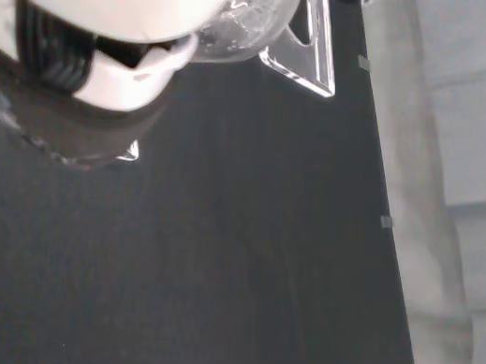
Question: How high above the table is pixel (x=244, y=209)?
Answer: 0.0 centimetres

